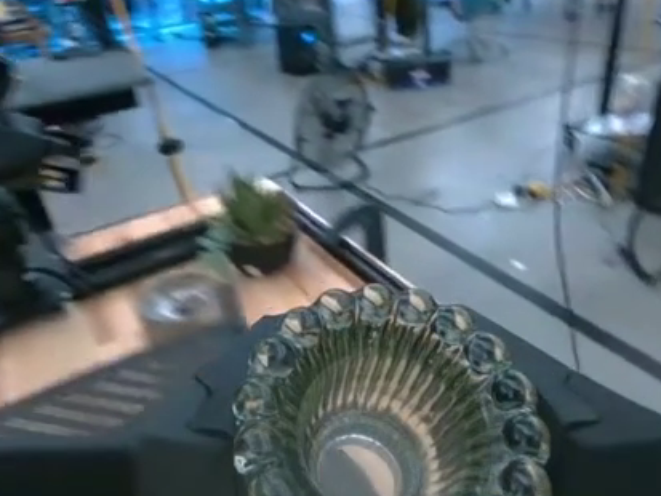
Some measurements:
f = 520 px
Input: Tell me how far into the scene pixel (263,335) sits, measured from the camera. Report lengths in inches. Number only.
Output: 3.5
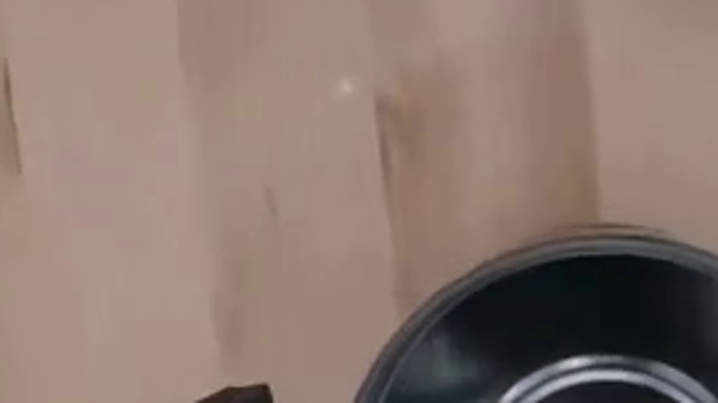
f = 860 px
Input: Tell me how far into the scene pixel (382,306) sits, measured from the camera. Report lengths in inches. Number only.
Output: 8.2
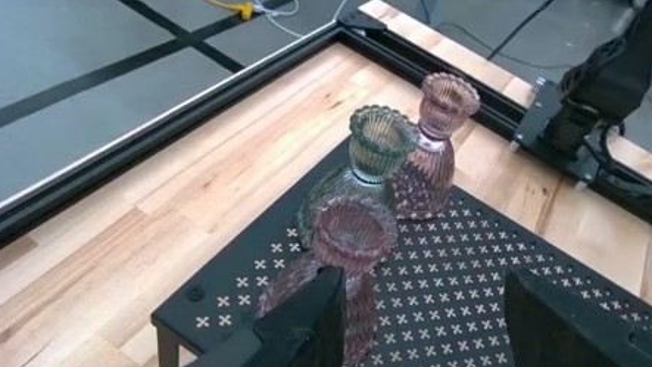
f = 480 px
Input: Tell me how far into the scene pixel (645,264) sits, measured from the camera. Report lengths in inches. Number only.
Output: 21.8
